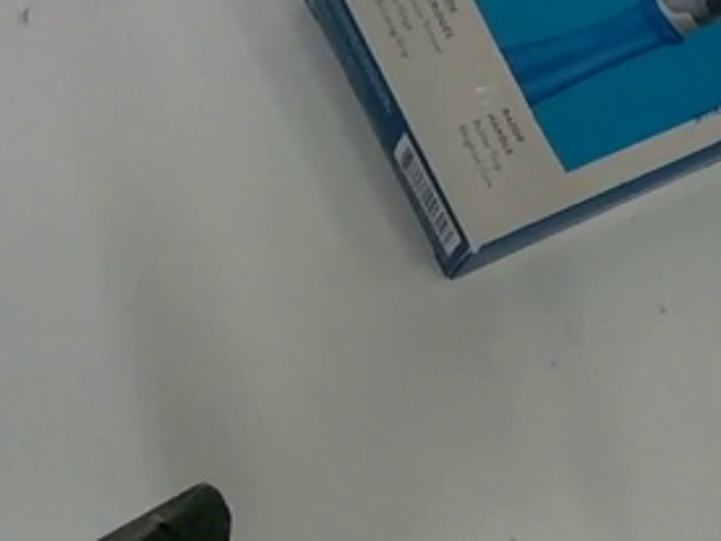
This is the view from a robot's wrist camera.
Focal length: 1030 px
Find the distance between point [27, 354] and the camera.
13 inches.
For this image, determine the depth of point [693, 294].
14 inches.
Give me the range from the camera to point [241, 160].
14 inches.
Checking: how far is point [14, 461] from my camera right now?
12 inches.
